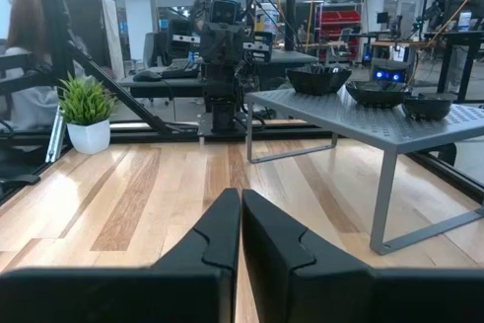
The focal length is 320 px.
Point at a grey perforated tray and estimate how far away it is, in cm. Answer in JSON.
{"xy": [380, 126], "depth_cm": 37.4}
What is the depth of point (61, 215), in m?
0.46
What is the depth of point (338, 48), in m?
4.04
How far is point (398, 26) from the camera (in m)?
3.77
